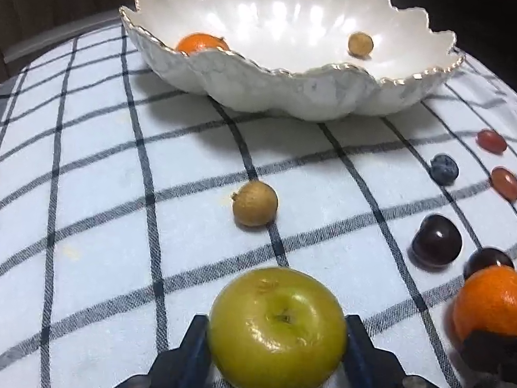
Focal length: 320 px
Suppose the robot's fingers can barely span the small brown fruit located at [254, 202]. Would they span the green apple located at [278, 328]?
Answer:
no
Would the NumPy slice img[:, img.shape[1] // 2:] include the part of the cloth located at [93, 232]?
Answer:
no
Does the green apple located at [278, 328] fail to be farther from the camera than the small brown fruit located at [254, 202]?
Answer:
yes
